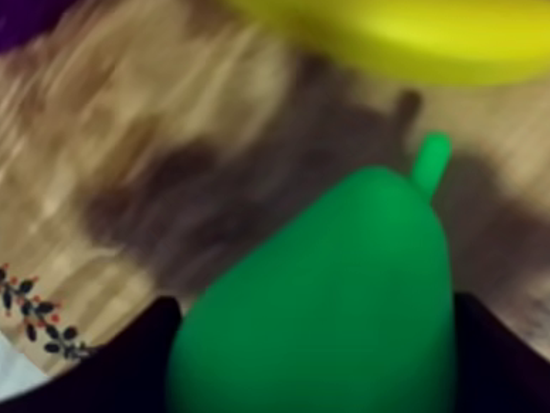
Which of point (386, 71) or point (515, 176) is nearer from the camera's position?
point (386, 71)

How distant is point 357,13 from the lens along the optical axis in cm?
12.1

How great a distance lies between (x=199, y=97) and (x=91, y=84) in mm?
38

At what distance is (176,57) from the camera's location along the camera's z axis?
16.7 cm

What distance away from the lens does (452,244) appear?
169 millimetres

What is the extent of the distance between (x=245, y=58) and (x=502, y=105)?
80 millimetres

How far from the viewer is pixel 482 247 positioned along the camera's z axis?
0.17 meters

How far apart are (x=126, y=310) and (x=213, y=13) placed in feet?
0.35

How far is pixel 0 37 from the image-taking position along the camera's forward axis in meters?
0.14

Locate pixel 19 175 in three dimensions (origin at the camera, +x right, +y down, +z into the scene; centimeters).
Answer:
(-9.3, -1.1, 18.4)

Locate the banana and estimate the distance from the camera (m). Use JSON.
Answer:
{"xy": [382, 7], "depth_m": 0.120}

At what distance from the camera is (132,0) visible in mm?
163

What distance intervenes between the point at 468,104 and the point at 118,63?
4.37 inches

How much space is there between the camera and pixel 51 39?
170 millimetres

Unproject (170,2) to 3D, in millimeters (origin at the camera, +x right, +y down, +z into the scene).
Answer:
(-34, -63, 162)

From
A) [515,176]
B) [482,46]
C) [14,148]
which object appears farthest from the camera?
[14,148]

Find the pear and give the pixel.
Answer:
[325, 321]

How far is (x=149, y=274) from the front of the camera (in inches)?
7.40

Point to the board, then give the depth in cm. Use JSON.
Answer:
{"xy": [199, 135], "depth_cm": 17.2}
